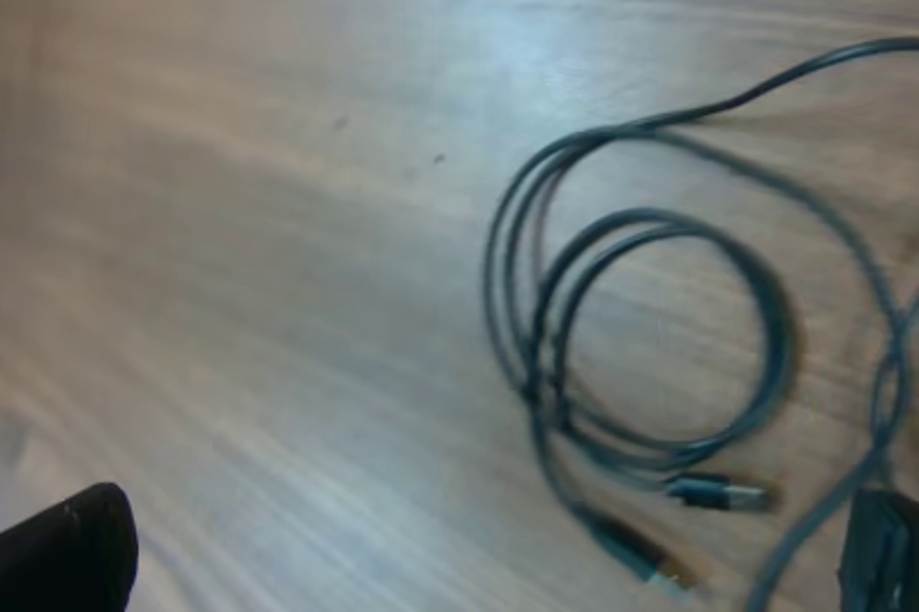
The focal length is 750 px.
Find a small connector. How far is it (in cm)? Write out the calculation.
Pixel: (716, 493)
Endpoints: (666, 489), (772, 494)
Apparent size = sqrt((772 - 666)**2 + (494 - 489)**2) = 106 px
Real size ~ 3.6 cm
Depth = focal length * real size / apparent size = 750 * 3.6 / 106 = 25.5 cm
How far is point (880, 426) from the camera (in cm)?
23.8
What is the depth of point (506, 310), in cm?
31.5
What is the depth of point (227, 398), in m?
0.410
